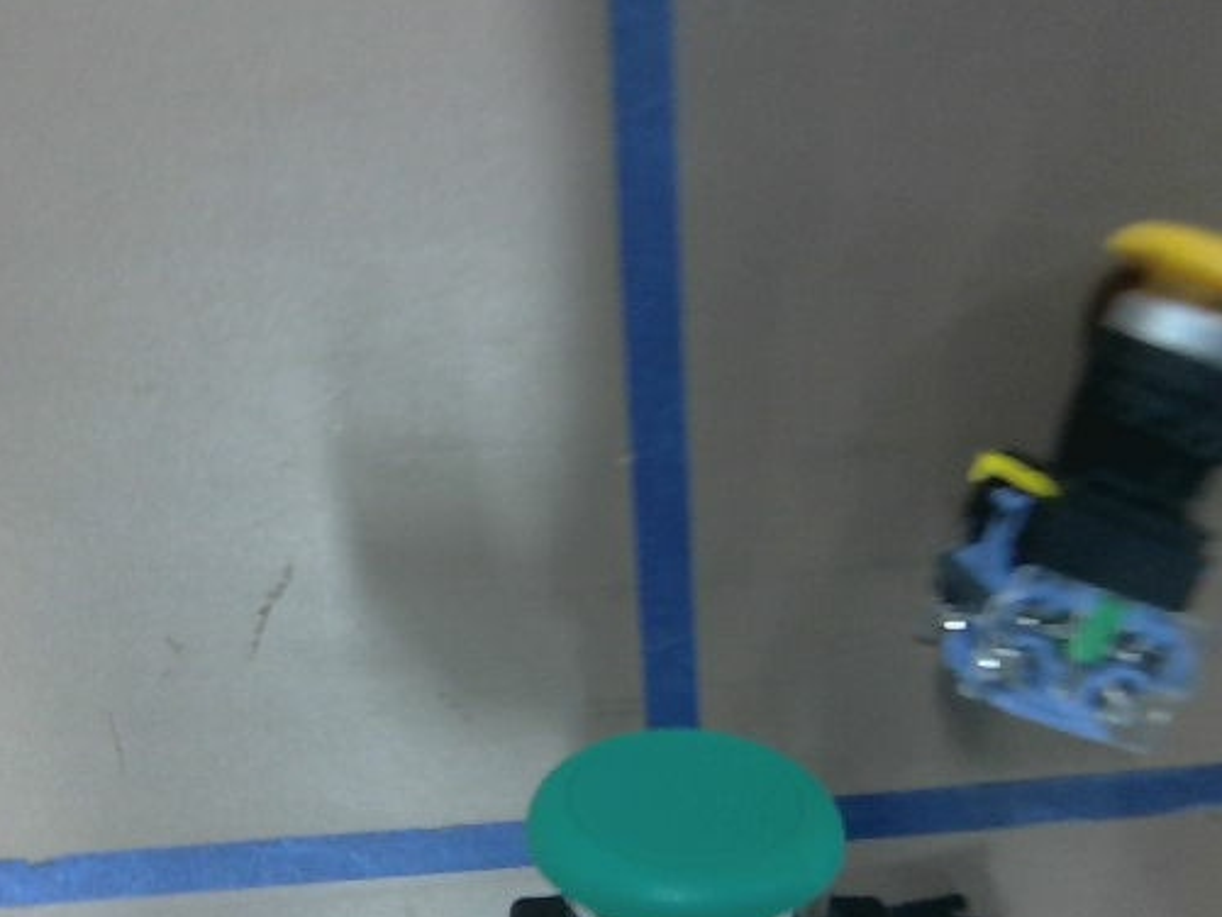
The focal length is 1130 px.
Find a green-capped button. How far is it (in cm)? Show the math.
Position in the image: (667, 830)
Edge pixels: (530, 831), (840, 831)
Apparent size = 840 - 530 = 310 px
Real size ≈ 3.7 cm
Distance = focal length · real size / apparent size = 1130 · 3.7 / 310 = 13.5 cm
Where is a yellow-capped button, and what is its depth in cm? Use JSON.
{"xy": [1211, 264], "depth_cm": 16.1}
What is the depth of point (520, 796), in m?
0.211
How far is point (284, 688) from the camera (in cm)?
20.3
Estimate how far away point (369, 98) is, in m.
0.177
